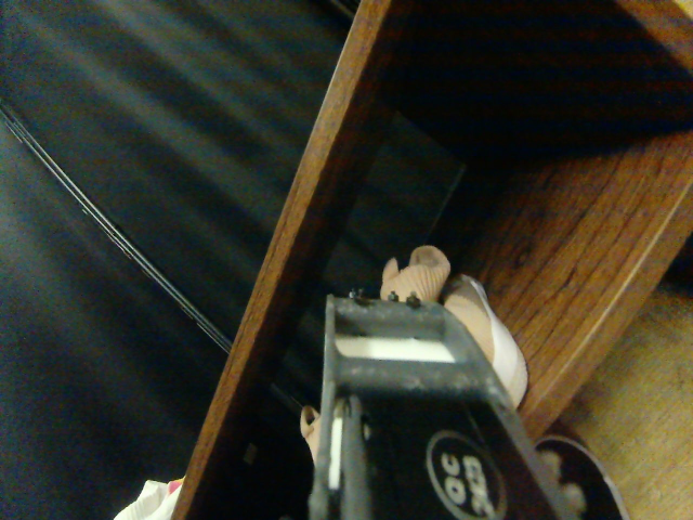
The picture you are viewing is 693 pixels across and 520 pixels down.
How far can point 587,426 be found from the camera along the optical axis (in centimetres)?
20.6

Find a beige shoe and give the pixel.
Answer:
(439, 284)
